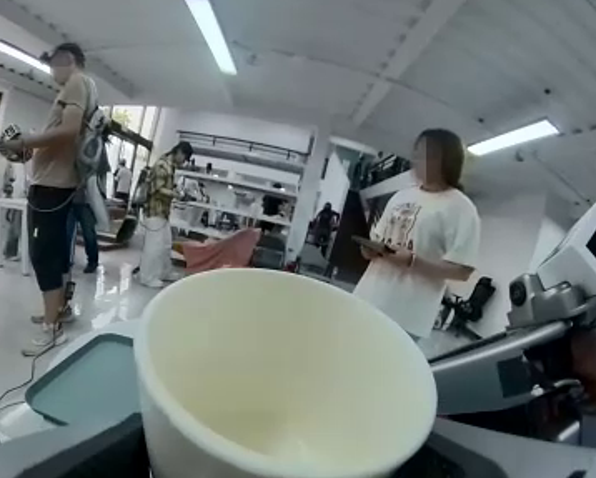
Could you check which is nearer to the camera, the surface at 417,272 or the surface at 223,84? The surface at 417,272
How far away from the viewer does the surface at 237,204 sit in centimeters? 359 centimeters
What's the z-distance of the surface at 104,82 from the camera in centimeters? 303 centimeters
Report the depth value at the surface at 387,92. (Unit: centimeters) 291 centimeters
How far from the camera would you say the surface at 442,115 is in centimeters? 302 centimeters
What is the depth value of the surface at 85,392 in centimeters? 24 centimeters
